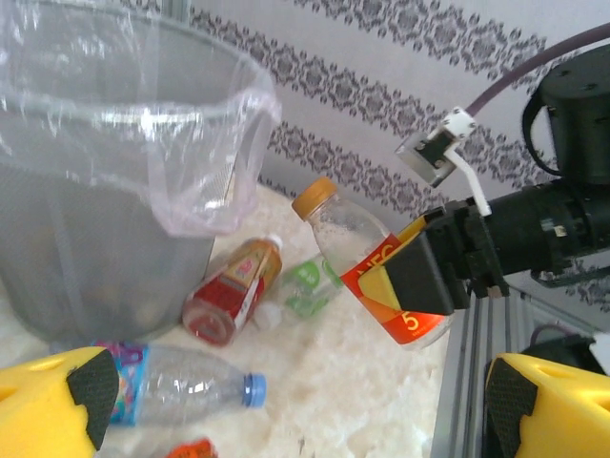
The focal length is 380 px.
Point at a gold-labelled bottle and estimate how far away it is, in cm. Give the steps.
Pixel: (239, 287)
Edge pixels: (217, 269), (257, 305)
Apparent span = √((257 − 217)² + (305 − 269)²) = 54 px
True span ≈ 6.3 cm
Depth = focal length × true span ÷ apparent span = 380 × 6.3 ÷ 54 = 44.3 cm
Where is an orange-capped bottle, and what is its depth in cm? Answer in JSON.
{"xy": [345, 236], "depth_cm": 30.0}
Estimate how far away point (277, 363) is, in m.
0.439
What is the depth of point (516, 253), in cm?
25.2
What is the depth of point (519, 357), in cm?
8.6
